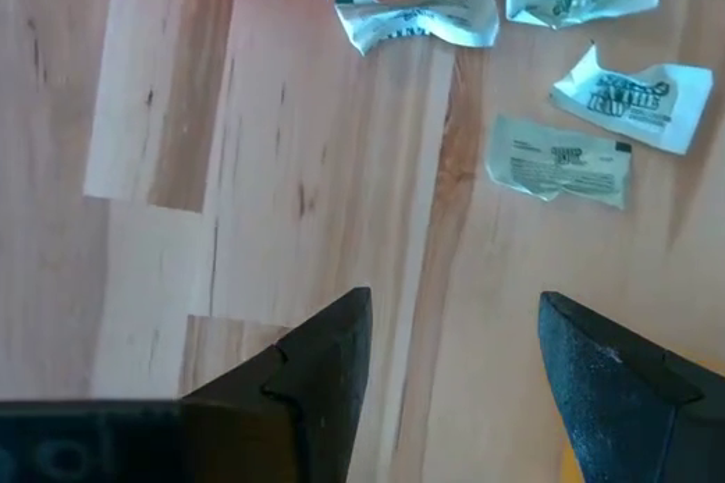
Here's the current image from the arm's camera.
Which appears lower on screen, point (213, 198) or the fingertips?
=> the fingertips
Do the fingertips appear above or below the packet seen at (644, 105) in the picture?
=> below
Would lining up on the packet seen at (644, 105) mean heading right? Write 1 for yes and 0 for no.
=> 1
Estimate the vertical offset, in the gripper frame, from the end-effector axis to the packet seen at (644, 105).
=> 4.3 centimetres up
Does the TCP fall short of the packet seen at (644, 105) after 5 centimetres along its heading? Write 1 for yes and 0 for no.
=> 1
